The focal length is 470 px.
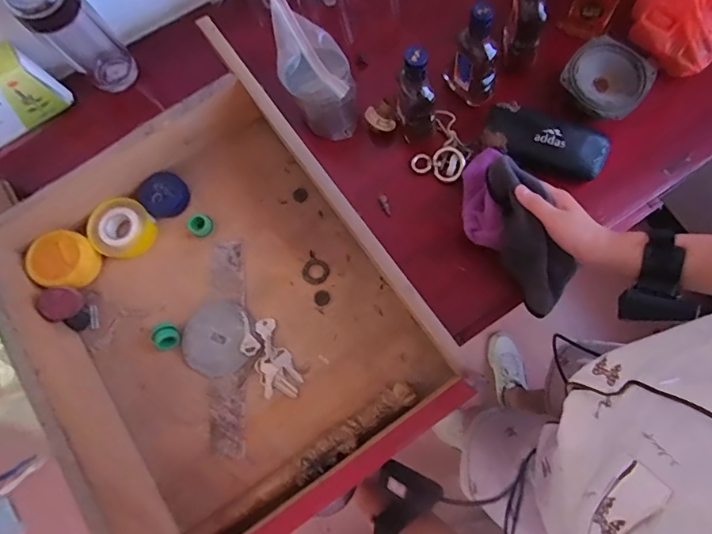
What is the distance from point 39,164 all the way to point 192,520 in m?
0.571

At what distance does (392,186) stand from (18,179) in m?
0.566

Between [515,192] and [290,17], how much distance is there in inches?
13.91

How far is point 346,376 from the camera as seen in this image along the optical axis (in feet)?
1.849

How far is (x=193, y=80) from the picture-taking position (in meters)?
0.811

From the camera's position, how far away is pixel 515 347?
1.462 m

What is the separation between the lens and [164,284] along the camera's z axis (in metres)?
0.613

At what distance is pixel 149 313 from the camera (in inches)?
23.86

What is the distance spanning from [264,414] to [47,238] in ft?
1.079

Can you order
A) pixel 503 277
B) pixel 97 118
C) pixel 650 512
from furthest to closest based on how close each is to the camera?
pixel 97 118, pixel 503 277, pixel 650 512

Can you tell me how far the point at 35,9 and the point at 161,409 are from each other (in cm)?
47.9

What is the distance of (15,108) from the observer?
26.23 inches

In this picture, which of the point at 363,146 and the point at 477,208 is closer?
the point at 477,208

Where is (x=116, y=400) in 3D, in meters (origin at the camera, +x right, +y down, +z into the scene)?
(-0.274, 0.154, 0.584)

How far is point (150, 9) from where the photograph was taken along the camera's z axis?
0.721 metres

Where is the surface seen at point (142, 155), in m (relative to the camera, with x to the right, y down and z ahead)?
(-0.250, -0.133, 0.581)

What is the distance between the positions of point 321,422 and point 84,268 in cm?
33.4

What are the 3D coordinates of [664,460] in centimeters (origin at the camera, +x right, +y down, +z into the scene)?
(17.7, 11.1, 25.4)

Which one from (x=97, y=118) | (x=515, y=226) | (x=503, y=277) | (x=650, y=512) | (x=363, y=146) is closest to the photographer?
(x=650, y=512)

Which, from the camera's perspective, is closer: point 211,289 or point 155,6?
point 211,289

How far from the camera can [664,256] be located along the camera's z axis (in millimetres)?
445

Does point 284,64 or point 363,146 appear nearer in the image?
point 284,64

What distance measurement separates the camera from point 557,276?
1.696 feet
